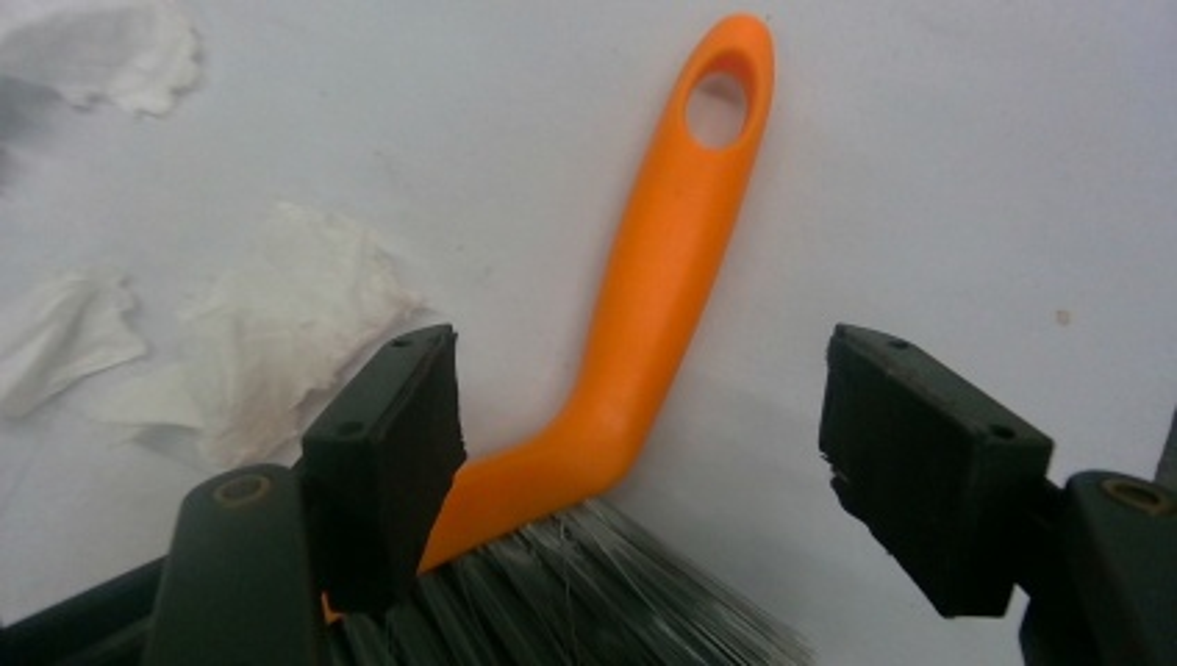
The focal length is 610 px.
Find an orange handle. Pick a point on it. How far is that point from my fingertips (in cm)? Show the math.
Where the fingertips would meet: pixel (635, 367), depth ≈ 11.2 cm
Orange handle: pixel (670, 262), depth ≈ 13.1 cm
Forward = object depth - fingertip depth = 13.1 - 11.2 = 1.9 cm
Right of the fingertips ≈ 0.9 cm
Down from the fingertips ≈ -2.2 cm
Total distance = √(forward² + right² + down²) = √(1.9² + 0.9² + (-2.2)²) = 3.0 cm
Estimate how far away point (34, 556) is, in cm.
13.9
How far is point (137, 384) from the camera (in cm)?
13.1
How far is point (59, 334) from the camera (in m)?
0.137
